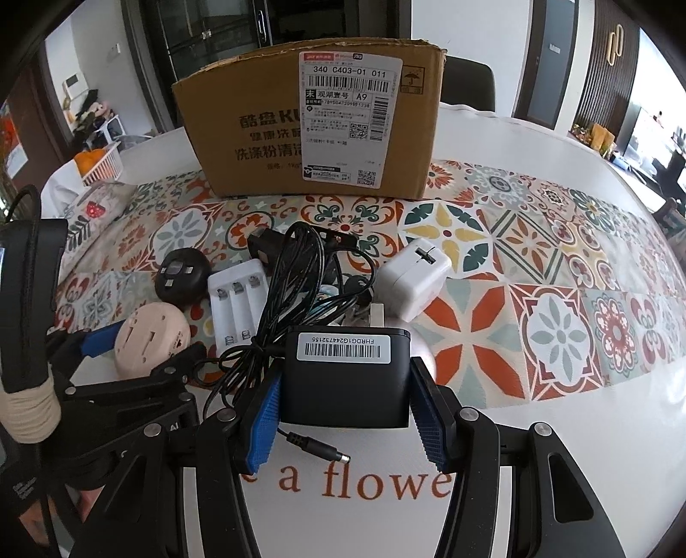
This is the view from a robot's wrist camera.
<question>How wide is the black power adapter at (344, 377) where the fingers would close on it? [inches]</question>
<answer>2.0 in or so.</answer>
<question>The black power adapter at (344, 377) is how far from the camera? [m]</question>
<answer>It's about 0.099 m away.</answer>
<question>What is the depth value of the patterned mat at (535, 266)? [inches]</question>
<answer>About 7.8 in.</answer>
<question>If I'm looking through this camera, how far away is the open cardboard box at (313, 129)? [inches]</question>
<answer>7.5 in.</answer>
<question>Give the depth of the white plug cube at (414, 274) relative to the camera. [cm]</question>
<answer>Approximately 14.5 cm.</answer>
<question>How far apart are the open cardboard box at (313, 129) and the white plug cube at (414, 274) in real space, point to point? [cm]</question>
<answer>The distance is about 15.1 cm.</answer>
